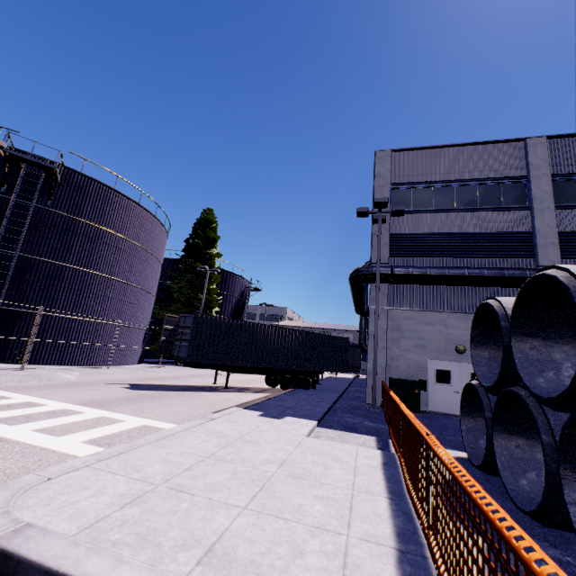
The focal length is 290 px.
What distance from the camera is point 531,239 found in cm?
1489

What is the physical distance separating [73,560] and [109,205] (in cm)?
2228

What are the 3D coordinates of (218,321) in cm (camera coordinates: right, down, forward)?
(-367, 178, 1516)

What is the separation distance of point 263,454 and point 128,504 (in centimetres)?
265

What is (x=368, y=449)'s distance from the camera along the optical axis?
21.5 feet

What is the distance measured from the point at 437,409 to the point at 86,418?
14.5m

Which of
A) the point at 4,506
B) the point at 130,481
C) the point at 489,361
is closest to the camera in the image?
the point at 4,506

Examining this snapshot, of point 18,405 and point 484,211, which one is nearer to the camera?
point 18,405

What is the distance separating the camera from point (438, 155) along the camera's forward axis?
17281 millimetres

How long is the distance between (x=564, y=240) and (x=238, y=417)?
1764 cm

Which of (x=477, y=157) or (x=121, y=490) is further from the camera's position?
(x=477, y=157)

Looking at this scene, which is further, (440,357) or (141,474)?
(440,357)

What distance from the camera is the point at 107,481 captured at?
3.84 meters

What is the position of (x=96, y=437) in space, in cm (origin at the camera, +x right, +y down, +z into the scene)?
(-413, 324, 622)

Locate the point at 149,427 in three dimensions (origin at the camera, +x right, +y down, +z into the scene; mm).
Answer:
(-3553, 3576, 7406)

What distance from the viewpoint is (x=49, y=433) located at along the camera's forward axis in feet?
20.3

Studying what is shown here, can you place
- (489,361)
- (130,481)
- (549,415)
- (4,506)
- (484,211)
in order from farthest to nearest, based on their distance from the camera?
1. (484,211)
2. (489,361)
3. (549,415)
4. (130,481)
5. (4,506)

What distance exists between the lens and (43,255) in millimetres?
17172

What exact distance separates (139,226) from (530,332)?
79.6 feet

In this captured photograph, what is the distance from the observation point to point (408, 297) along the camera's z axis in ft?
51.6

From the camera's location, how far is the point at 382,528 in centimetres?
343

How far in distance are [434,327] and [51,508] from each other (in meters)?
15.7

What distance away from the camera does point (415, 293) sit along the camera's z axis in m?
15.7
